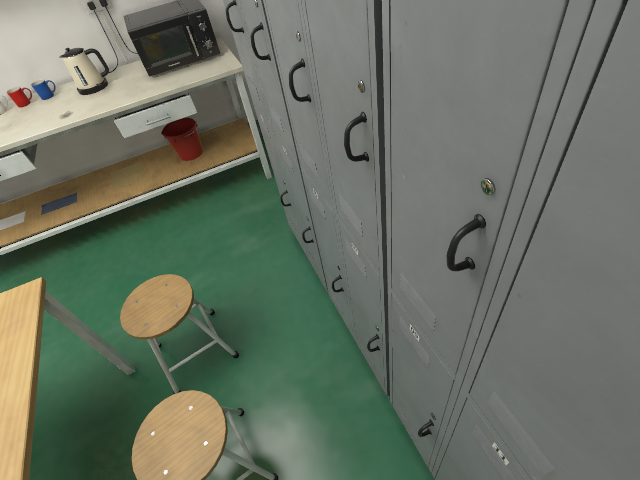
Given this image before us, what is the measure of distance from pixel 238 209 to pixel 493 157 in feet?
7.885

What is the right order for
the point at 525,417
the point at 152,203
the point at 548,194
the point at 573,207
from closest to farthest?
the point at 573,207 < the point at 548,194 < the point at 525,417 < the point at 152,203

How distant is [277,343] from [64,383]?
3.716ft

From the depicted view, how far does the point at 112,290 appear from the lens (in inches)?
93.18

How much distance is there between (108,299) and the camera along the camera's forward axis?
7.621 ft

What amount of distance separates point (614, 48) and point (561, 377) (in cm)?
38.4

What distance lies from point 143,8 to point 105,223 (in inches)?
58.07

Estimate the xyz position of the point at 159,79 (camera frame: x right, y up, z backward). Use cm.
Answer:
(-96.8, 96.8, -230.0)

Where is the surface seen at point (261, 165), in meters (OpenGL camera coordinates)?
(-0.463, 0.589, -3.016)

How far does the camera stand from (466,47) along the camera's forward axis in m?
0.403

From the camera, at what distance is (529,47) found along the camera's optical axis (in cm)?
33.4

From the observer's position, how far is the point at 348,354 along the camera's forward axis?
6.131ft

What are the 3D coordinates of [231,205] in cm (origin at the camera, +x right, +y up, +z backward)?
(-63.7, 24.8, -274.4)

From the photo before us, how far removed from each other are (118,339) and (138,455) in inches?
40.26

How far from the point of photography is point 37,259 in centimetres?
265.8

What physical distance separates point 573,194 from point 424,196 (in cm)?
27.6

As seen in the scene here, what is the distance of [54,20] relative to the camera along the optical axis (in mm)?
2261

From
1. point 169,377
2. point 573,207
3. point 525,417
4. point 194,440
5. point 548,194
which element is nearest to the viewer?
point 573,207

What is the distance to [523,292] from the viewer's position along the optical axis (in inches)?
18.93

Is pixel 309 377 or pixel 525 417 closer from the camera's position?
pixel 525 417

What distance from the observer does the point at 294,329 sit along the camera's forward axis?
2003 mm

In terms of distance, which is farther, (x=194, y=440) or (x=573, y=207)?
(x=194, y=440)

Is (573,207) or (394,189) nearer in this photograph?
(573,207)
